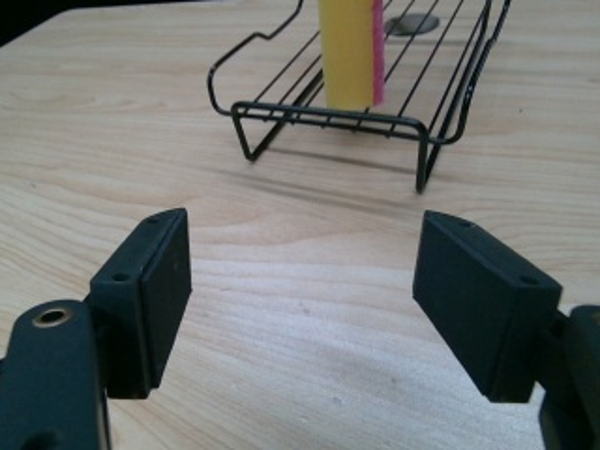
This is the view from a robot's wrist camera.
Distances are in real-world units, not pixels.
Distance of the spot at (514, 210) relative to the spot at (520, 424)? Roughly is fine. Answer in a sentence.
=> A straight line from the spot at (520, 424) to the spot at (514, 210) would be 4 inches long.
Estimate the real-world distance between the spot at (559, 122) and the spot at (479, 351). Roughly is fine. Answer in a sentence.
=> distance from the spot at (559, 122) to the spot at (479, 351) is roughly 9 inches
What's the distance from my viewpoint to the spot at (580, 32)? Roughly is fine. Answer in a sentence.
=> From the viewpoint of this photo, the spot at (580, 32) is 12 inches away.
is the spot at (479, 351) nearer to camera compared to the spot at (514, 210)
Return a boolean.
=> true
How far away does the spot at (559, 122) sit from the point where this was shot? Roughly is fine. Answer in a sentence.
=> Along the camera's viewing axis, the spot at (559, 122) is 10 inches out.
What is the distance between the spot at (580, 32) and the spot at (276, 81), measured point to point? Roughly is fine. Answer in a sentence.
=> Measured in 3D, the distance from the spot at (580, 32) to the spot at (276, 81) is 9 inches.
